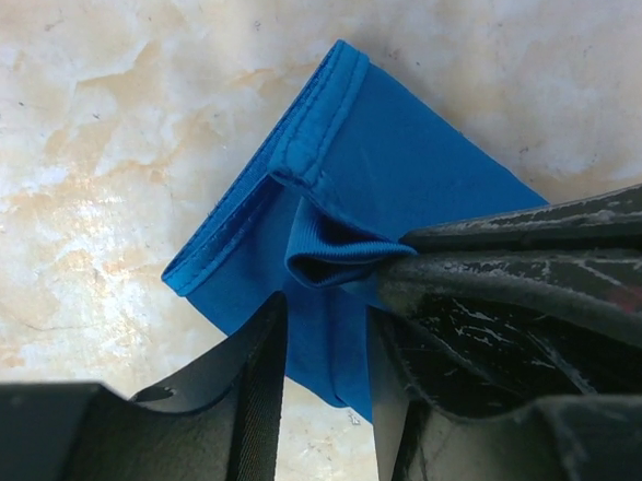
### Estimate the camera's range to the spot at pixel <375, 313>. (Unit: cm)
About 12.5 cm.

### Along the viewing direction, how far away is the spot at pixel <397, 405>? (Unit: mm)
About 80 mm.

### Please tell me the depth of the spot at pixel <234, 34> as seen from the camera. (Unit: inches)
About 5.6 in.

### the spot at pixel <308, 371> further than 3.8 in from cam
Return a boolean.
True

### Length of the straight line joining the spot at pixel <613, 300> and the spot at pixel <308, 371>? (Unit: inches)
About 4.5 in.

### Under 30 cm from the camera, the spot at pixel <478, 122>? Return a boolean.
True

